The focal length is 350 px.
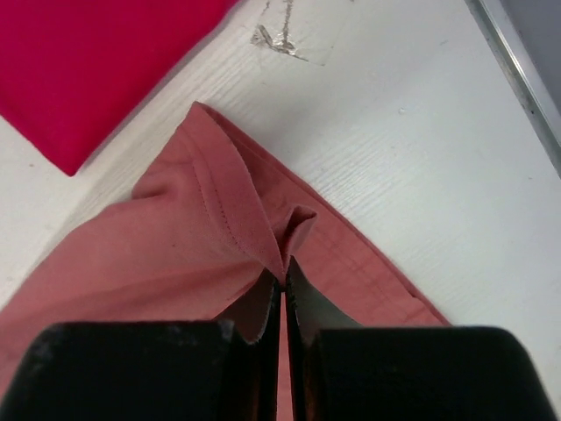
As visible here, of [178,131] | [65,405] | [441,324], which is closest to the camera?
[65,405]

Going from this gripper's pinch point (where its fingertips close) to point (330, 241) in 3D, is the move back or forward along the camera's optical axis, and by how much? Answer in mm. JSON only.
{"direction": "forward", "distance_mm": 84}

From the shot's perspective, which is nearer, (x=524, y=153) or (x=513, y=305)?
(x=524, y=153)

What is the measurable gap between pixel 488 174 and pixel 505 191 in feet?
0.06

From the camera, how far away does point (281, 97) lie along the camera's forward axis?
20.4 centimetres

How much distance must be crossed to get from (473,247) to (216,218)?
18.7 centimetres

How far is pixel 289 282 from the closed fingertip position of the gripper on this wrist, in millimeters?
36

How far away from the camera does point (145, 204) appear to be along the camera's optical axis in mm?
170

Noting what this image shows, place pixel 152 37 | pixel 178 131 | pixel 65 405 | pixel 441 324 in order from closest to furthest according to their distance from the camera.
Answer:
pixel 65 405 → pixel 152 37 → pixel 178 131 → pixel 441 324

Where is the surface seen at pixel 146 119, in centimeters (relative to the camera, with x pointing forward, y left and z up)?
(20.2, 8.3, 5.7)

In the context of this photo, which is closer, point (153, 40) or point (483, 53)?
point (153, 40)

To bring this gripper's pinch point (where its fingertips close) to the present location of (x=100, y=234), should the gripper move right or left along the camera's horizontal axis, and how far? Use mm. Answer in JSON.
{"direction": "left", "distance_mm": 94}

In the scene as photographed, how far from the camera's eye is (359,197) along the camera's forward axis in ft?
0.74

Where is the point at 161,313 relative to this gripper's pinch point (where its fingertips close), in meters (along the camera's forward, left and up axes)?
(0.042, 0.069, -0.036)

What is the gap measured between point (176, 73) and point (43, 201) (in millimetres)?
116

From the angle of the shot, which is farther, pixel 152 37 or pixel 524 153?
pixel 524 153

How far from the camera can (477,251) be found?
24.4 cm

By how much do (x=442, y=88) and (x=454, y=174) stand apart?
0.06 m

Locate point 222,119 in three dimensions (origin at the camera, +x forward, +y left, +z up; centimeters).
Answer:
(20.4, 3.9, 5.7)

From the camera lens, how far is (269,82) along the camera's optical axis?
201 mm

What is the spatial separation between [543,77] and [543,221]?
0.317ft

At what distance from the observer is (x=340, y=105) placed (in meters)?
0.21

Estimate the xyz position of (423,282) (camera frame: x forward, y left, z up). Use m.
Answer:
(0.250, -0.099, -0.049)

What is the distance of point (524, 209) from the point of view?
23.6 cm

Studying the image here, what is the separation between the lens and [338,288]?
24.6 centimetres

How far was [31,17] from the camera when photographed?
0.16 m

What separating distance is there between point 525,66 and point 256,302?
230 mm
